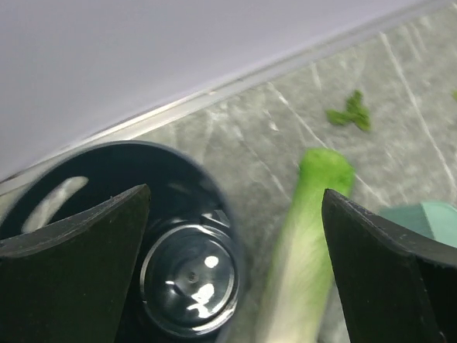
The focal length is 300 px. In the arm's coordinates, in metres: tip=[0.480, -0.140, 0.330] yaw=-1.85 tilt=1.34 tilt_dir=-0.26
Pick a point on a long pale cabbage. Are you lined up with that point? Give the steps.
Long pale cabbage: pixel (300, 275)
Where the gripper would land if lowered straight down: (261, 270)
Gap right in the image ≈ 0.048 m
Gap up in the image ≈ -0.013 m
Image right, in the arm's axes = (cos(yaw), sin(yaw)) = (cos(-1.85), sin(-1.85)) = (-0.276, -0.961)
Image up, in the arm's axes = (-sin(yaw), cos(yaw)) = (0.961, -0.276)
Move = gap right × image right + gap up × image up = 0.048 × (-0.276, -0.961) + (-0.013) × (0.961, -0.276) = (-0.026, -0.043) m
Target = tip + move = (0.480, -0.140) + (-0.026, -0.043) = (0.454, -0.183) m
Distance to move = √((-0.026)² + (-0.043)²) = 0.050 m
Lined up (within 0.02 m)? 0.050 ≥ 0.02, so no
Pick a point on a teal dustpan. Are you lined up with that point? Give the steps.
Teal dustpan: pixel (434, 219)
Where the gripper would land if lowered straight down: (261, 270)
Gap right in the image ≈ 0.250 m
Gap up in the image ≈ 0.068 m
Image right, in the arm's axes = (cos(yaw), sin(yaw)) = (cos(-1.85), sin(-1.85)) = (-0.276, -0.961)
Image up, in the arm's axes = (-sin(yaw), cos(yaw)) = (0.961, -0.276)
Move = gap right × image right + gap up × image up = 0.250 × (-0.276, -0.961) + 0.068 × (0.961, -0.276) = (-0.004, -0.259) m
Target = tip + move = (0.480, -0.140) + (-0.004, -0.259) = (0.476, -0.399) m
Distance to move = √((-0.004)² + (-0.259)²) = 0.259 m
Lined up (within 0.02 m)? 0.259 ≥ 0.02, so no
